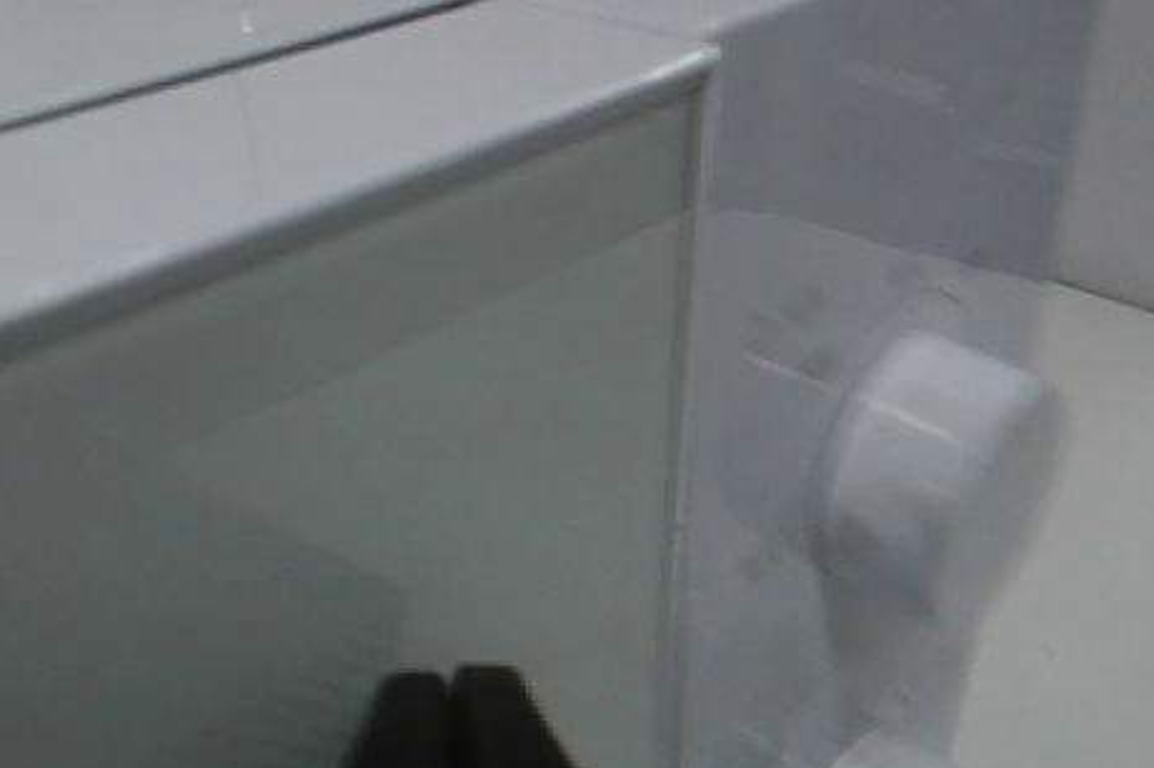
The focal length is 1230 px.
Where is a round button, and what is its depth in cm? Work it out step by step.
Pixel: (942, 449)
Endpoints: (883, 586), (987, 356)
Size in the image = sqrt((987 - 883)**2 + (586 - 356)**2) = 252 px
Actual size ~ 3.6 cm
Distance = focal length * actual size / size in the image = 1230 * 3.6 / 252 = 17.6 cm
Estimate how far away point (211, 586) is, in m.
0.103
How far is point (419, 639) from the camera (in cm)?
12.3
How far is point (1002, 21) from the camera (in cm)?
16.7
